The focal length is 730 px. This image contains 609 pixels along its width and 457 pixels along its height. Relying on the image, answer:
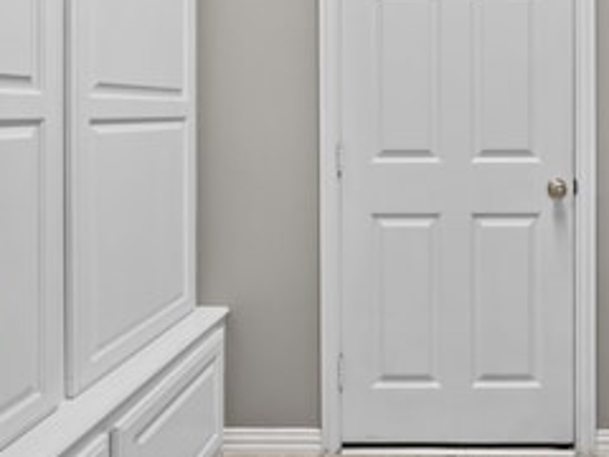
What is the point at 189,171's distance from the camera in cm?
239

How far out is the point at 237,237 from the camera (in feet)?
8.18

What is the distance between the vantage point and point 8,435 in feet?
5.28

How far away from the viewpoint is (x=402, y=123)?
2.30 meters

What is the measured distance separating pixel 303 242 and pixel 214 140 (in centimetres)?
44

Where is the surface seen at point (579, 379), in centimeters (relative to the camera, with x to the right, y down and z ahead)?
(89, 49, 229)

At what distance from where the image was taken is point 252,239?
249cm

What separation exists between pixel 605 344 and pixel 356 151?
3.35ft

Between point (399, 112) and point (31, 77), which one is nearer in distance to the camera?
point (31, 77)

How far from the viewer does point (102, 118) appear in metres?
1.85

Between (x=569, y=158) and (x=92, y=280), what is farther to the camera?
(x=569, y=158)

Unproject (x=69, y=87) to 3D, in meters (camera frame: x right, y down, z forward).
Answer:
(-0.49, -0.32, 1.70)

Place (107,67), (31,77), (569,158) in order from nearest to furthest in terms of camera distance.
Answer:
(31,77)
(107,67)
(569,158)

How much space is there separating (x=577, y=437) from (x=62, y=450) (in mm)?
1524

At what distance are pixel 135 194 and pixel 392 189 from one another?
2.52 feet

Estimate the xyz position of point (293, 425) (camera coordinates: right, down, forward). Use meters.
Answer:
(-0.01, 0.63, 2.55)

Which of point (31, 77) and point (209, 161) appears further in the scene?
point (209, 161)

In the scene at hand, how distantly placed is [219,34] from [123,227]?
2.51 ft

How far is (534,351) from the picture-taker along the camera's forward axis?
2.32 meters

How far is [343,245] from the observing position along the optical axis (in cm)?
241

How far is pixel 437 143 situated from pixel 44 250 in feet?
3.82

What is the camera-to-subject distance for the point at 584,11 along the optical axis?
2.09 metres

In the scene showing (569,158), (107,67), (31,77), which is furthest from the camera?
(569,158)
